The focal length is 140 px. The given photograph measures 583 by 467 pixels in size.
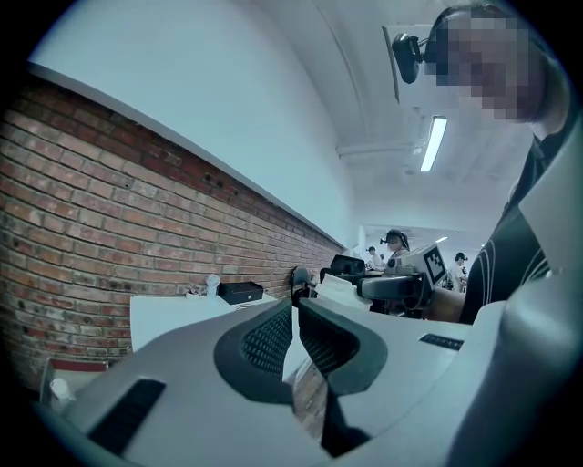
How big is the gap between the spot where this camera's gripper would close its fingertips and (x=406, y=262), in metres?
0.213

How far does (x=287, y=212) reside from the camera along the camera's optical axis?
4.085 feet

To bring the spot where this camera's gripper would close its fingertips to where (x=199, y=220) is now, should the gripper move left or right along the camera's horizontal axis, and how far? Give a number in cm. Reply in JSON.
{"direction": "left", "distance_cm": 47.6}

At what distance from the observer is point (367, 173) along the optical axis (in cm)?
271.6

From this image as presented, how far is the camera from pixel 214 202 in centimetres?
67.5

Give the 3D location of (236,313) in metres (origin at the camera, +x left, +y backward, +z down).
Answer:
(0.037, -0.081, 0.054)

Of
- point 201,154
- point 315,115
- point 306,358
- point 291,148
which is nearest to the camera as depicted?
point 306,358

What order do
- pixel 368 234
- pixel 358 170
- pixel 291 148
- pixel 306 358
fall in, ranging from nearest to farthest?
pixel 306 358 < pixel 291 148 < pixel 358 170 < pixel 368 234

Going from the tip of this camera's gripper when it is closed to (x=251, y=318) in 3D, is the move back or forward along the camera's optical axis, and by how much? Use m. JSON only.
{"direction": "back", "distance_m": 0.034}

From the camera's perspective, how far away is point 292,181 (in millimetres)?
1029

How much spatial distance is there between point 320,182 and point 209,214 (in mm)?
1202

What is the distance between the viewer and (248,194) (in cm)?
86.0

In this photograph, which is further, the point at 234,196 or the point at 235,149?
the point at 234,196

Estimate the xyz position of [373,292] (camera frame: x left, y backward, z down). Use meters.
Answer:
(-0.102, -0.151, 0.075)

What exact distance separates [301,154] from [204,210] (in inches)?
35.25

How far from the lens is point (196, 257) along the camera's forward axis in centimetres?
61.2

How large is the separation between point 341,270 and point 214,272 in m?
1.055

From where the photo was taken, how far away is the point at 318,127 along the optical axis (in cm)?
135.8

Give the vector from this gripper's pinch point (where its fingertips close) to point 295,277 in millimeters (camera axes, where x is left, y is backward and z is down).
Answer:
(-27, -1204, 388)

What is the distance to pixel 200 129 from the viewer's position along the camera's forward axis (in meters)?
0.434

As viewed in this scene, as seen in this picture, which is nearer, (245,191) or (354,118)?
(245,191)

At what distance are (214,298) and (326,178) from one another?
166.7cm

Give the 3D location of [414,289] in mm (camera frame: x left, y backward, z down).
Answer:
(-179, -153, 83)

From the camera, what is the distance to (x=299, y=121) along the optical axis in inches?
40.28

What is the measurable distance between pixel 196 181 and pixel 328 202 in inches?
59.08

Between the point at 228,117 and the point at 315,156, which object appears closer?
the point at 228,117

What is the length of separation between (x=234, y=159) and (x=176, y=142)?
279 millimetres
